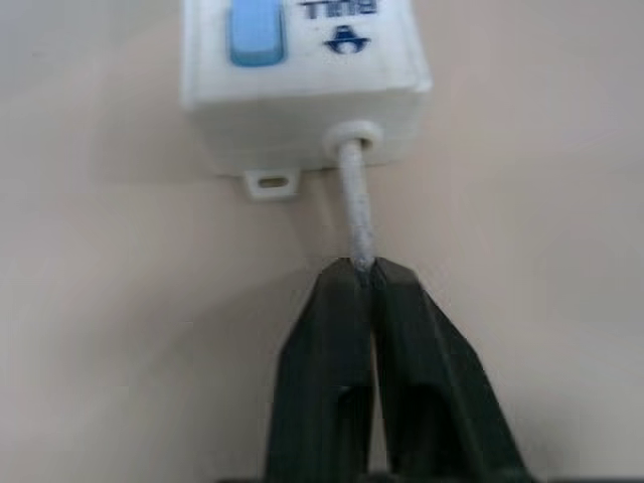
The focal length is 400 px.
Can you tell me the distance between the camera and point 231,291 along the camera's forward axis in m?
0.105

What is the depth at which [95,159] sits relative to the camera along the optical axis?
0.385 feet

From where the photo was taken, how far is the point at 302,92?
90mm

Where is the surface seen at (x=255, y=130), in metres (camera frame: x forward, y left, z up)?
(0.098, 0.017, 0.028)

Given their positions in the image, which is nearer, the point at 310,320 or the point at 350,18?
the point at 310,320

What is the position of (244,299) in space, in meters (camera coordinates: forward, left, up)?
(0.104, 0.021, -0.015)

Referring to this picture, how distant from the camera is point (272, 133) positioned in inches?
3.89

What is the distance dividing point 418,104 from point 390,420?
7.0 cm

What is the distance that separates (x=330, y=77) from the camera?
9.1 centimetres

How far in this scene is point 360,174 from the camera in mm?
99

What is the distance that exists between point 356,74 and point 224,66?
1.22 inches

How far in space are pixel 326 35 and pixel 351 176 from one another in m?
0.034

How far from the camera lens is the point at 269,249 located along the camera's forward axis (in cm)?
11.0

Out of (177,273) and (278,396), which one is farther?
(177,273)

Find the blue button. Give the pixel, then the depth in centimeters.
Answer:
(253, 30), 9.3 centimeters

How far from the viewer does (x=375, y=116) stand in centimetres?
9.7

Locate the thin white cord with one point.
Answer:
[357,206]
